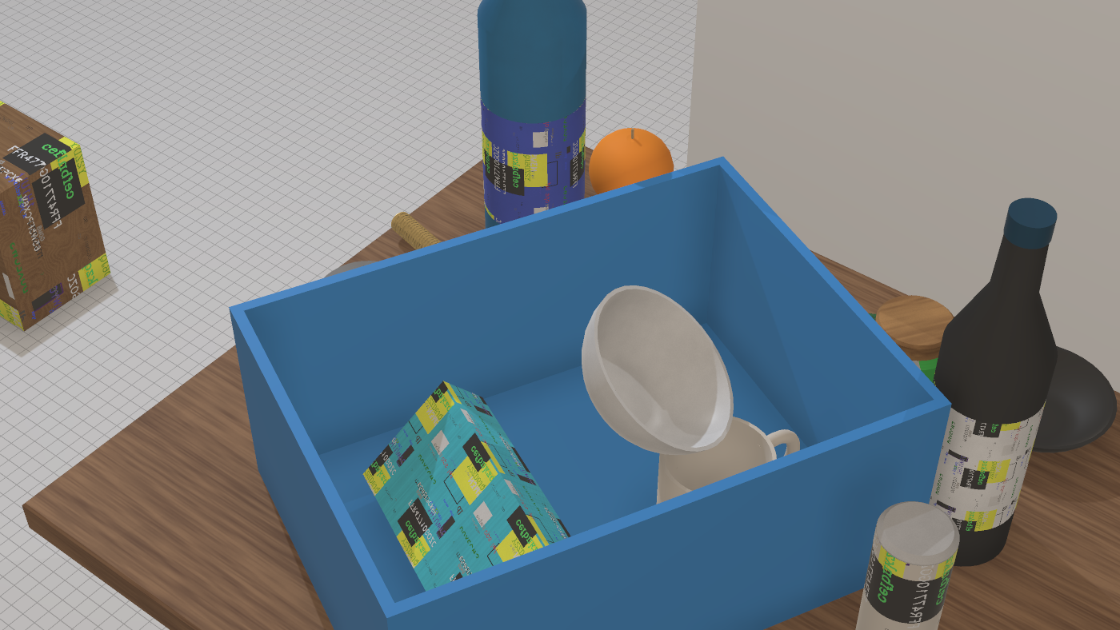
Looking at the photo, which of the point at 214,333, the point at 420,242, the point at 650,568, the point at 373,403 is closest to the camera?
the point at 650,568

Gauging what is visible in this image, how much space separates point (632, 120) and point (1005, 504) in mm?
2010

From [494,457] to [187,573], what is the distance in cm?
24.6

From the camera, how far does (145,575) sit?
121.2cm

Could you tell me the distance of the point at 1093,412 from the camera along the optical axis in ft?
4.32

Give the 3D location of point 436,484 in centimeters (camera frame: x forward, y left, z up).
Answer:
(118.6, 8.8, -12.1)

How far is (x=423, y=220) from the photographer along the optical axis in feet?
4.96

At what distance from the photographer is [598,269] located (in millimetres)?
1307

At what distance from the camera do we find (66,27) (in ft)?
10.99

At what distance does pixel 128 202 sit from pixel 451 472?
75.19 inches

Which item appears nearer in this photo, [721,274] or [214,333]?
[721,274]

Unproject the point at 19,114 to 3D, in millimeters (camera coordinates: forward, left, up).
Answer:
(2665, 862, 320)

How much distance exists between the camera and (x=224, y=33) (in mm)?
3334

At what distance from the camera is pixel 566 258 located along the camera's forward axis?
1283mm

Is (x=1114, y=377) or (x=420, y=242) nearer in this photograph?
(x=420, y=242)

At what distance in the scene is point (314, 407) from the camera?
1260 mm

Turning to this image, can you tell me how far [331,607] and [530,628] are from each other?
17.7 centimetres
